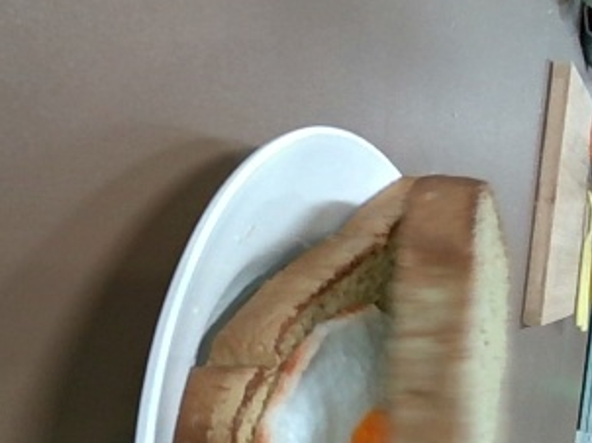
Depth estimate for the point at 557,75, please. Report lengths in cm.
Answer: That's 71.5 centimetres.
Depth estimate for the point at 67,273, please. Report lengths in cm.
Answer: That's 16.2 centimetres.
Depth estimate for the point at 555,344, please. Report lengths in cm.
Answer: That's 94.0 centimetres.
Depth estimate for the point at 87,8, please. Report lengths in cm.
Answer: That's 15.8 centimetres.
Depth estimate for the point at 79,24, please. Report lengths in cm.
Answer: That's 15.7 centimetres.
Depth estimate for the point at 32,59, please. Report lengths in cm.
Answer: That's 14.5 centimetres.
